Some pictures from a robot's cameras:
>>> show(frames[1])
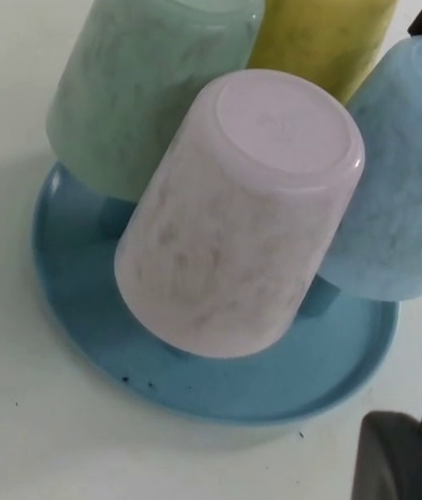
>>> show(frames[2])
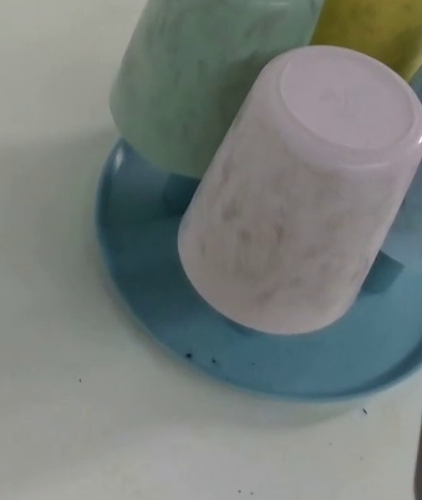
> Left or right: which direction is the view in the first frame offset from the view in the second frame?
Right.
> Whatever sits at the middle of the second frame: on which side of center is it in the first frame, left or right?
Left.
